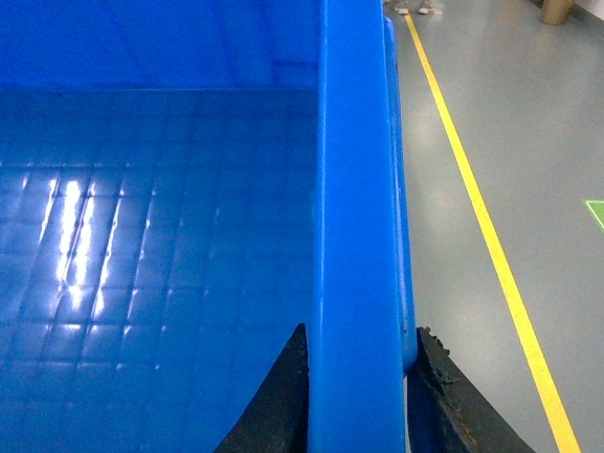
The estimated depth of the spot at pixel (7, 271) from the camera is 25.9 centimetres.
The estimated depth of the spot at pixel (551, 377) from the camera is 117.6 centimetres.
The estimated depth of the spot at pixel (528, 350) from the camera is 123.8 centimetres.
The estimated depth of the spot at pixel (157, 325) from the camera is 23.5 centimetres.
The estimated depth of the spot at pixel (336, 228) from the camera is 8.0 centimetres.
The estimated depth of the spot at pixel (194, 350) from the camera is 22.6 centimetres.
